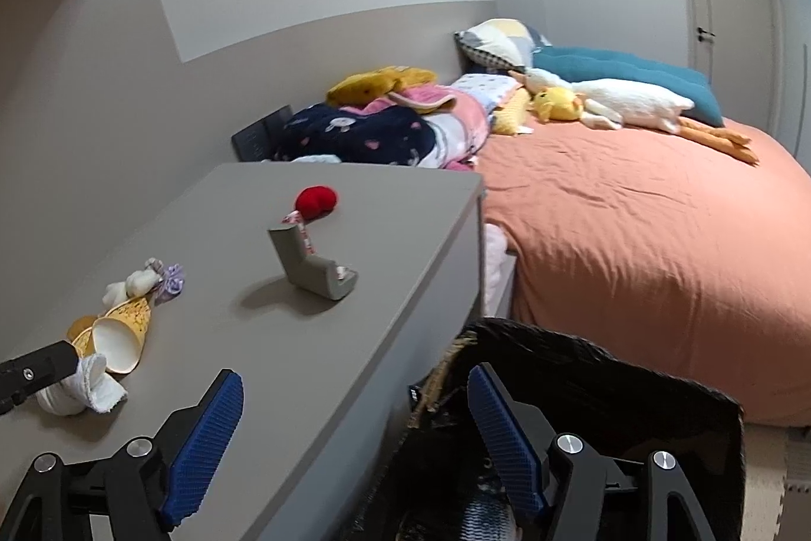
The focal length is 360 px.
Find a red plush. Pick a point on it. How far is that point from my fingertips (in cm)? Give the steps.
Where the fingertips would meet: at (360, 378), depth ≈ 12.9 cm
Red plush: at (317, 200), depth ≈ 38.3 cm
Forward = object depth - fingertip depth = 38.3 - 12.9 = 25.4 cm
Right of the fingertips ≈ -4.4 cm
Down from the fingertips ≈ -12.0 cm
Straight-line distance = √(forward² + right² + down²) = √(25.4² + (-4.4)² + (-12.0)²) = 28.4 cm
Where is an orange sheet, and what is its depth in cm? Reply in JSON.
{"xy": [664, 251], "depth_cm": 59.0}
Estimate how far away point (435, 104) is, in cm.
78.4
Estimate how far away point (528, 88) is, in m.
1.323
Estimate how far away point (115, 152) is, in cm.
46.6
